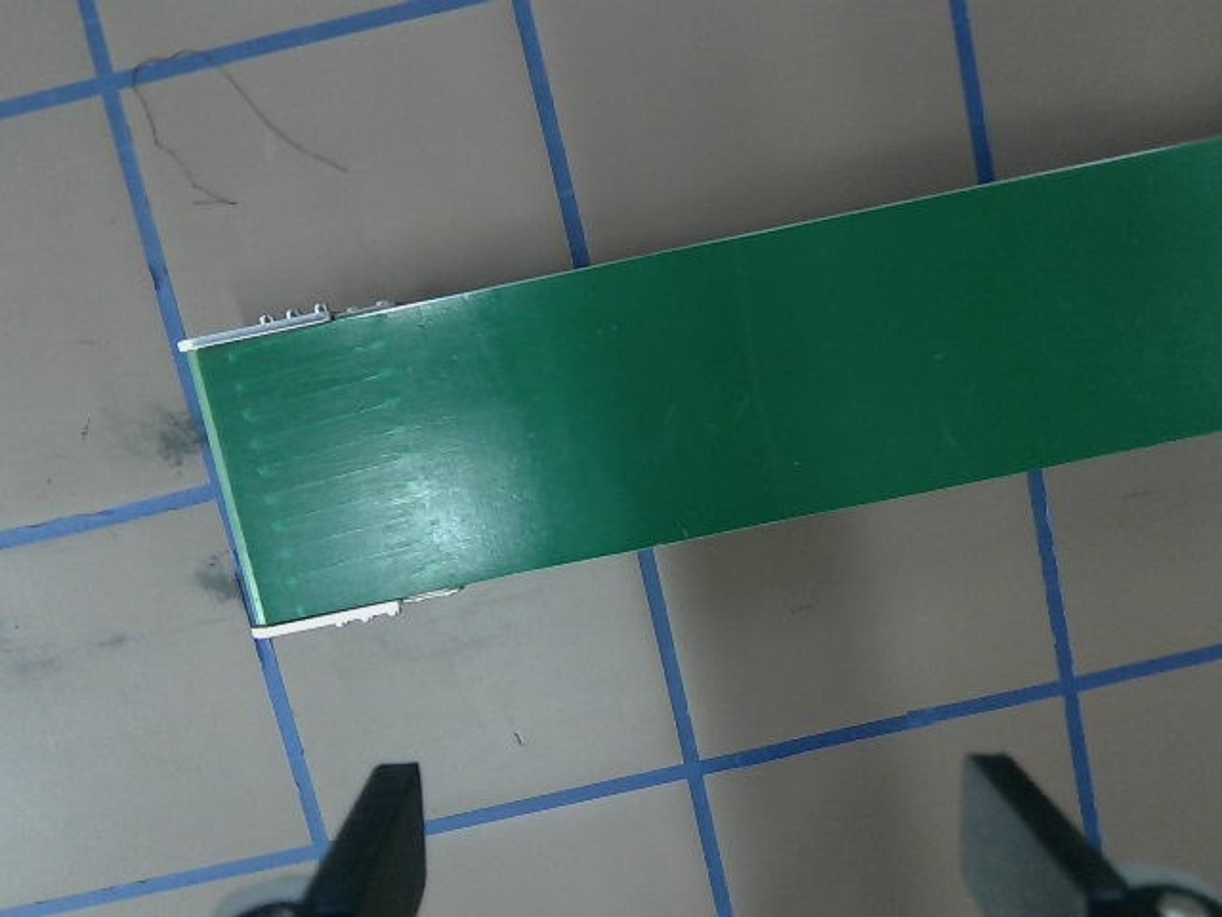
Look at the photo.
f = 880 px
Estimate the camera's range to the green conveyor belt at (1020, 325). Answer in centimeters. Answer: 44.8 centimetres
